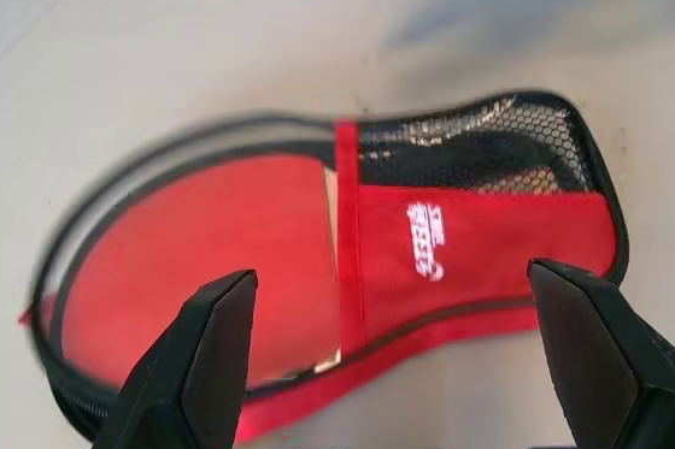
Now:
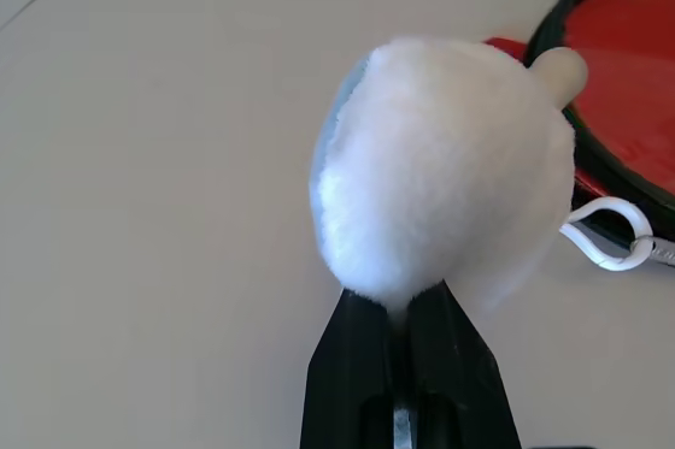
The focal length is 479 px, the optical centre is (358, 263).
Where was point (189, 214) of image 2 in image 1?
out of view
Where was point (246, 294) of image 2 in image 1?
out of view
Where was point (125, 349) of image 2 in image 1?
out of view
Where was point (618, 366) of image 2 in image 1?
out of view
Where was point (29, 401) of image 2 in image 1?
out of view
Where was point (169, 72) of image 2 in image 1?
out of view
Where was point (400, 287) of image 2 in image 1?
out of view
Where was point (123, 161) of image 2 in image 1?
out of view
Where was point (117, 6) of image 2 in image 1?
out of view
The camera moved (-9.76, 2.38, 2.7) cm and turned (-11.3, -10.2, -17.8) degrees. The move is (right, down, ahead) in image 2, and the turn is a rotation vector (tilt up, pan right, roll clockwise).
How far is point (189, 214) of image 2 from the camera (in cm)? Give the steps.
Same point in image 1: out of view, so can't triangulate
Estimated depth: about 24.0 cm
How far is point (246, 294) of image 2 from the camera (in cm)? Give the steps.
Same point in image 1: out of view, so can't triangulate
Estimated depth: about 21.6 cm
